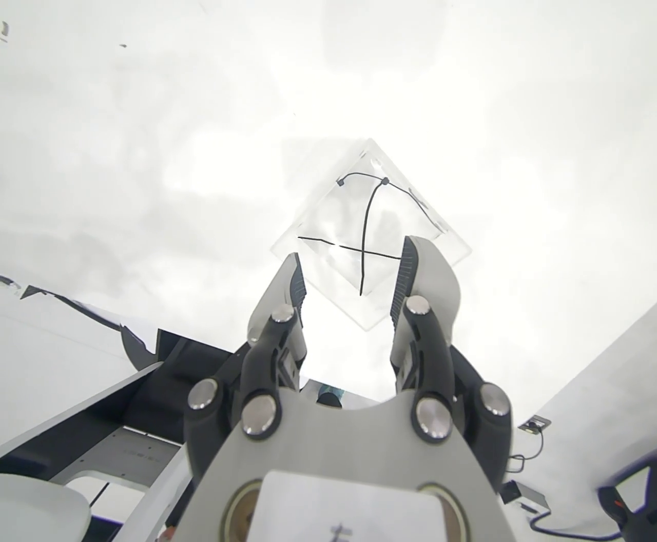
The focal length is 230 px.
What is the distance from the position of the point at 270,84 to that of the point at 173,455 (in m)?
0.744

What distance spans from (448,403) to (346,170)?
153mm

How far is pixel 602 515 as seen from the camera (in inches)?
56.32

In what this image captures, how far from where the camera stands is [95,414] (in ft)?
1.387

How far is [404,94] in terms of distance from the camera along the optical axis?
0.495 ft

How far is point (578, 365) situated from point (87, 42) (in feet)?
1.583

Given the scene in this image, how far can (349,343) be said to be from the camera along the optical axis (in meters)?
0.235

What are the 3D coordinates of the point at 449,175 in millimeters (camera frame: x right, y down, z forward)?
(75, -58, 169)

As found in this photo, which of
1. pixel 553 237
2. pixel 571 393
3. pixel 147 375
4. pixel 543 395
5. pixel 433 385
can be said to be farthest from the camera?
pixel 571 393

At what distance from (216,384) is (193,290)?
18.7cm

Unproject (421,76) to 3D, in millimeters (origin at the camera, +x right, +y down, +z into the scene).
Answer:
(47, -114, 147)

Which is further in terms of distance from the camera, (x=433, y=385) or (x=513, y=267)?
(x=513, y=267)

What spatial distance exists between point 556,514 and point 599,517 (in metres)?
0.273

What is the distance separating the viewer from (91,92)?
0.161m

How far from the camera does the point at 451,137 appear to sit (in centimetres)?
15.9

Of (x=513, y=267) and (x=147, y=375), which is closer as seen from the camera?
(x=513, y=267)

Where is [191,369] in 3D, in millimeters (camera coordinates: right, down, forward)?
(-400, 295, 584)

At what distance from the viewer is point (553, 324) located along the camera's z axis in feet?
0.699

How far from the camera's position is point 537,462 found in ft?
4.194

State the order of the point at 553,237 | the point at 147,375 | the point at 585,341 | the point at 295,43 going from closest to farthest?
the point at 295,43 → the point at 553,237 → the point at 585,341 → the point at 147,375

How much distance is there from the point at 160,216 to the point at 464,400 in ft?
0.800

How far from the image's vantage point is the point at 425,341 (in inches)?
2.81

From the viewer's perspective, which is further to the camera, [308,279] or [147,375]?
[147,375]
